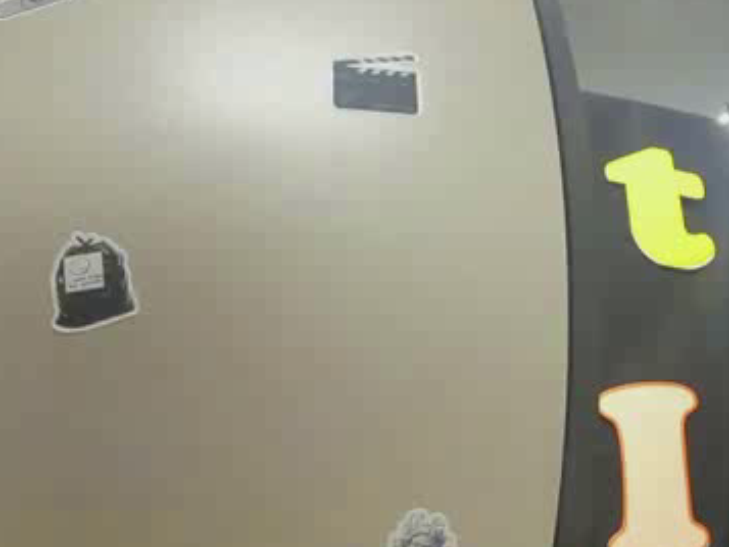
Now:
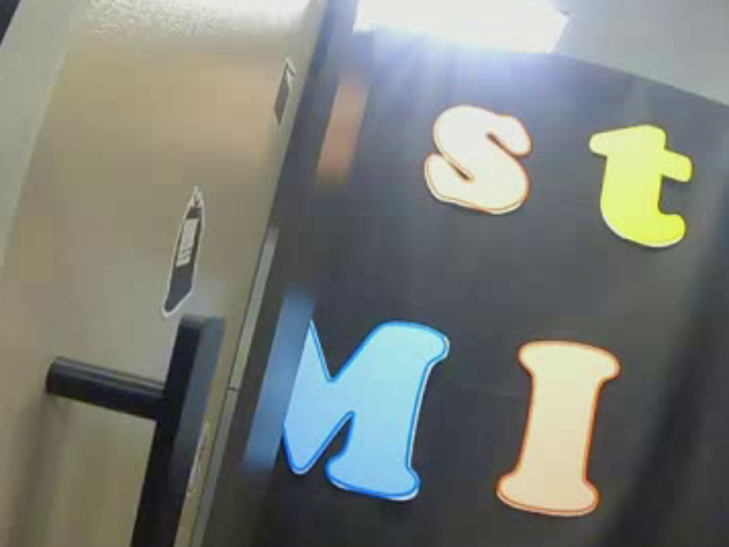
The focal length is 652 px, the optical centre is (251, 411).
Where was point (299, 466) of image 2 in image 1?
out of view
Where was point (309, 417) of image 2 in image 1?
hidden
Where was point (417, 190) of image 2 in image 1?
hidden
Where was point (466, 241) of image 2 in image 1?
hidden
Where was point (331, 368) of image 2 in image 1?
hidden
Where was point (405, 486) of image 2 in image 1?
out of view
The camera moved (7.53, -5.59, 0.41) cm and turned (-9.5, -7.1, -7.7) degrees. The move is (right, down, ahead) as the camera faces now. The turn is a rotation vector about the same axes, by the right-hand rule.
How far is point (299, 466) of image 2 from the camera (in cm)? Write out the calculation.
Same point in image 1: out of view, so can't triangulate
Estimated depth ≈ 104.1 cm
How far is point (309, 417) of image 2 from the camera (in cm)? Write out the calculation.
Same point in image 1: hidden, so can't triangulate
Estimated depth ≈ 105.2 cm
